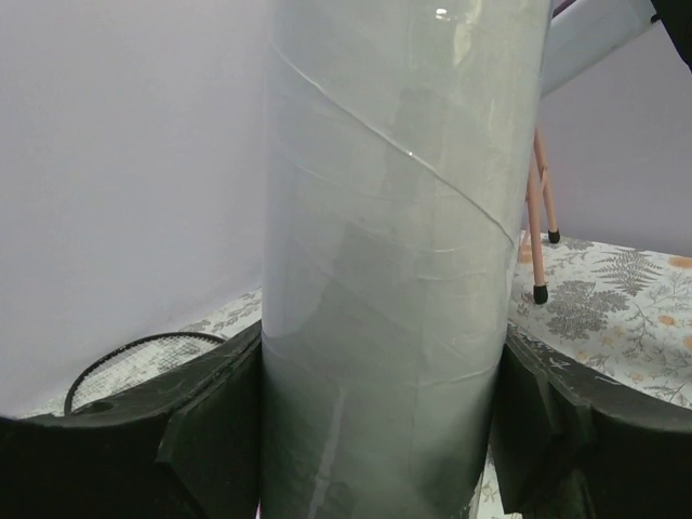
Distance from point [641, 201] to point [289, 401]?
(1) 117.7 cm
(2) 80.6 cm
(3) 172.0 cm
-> 2
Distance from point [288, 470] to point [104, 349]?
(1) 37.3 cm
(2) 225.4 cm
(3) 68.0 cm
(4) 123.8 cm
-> 3
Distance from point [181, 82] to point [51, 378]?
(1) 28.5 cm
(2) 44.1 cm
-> 2
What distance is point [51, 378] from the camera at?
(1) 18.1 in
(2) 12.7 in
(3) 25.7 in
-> 3
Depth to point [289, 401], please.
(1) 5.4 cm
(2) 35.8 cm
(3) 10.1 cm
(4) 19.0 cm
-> 3
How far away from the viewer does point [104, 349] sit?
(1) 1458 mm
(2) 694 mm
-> 2
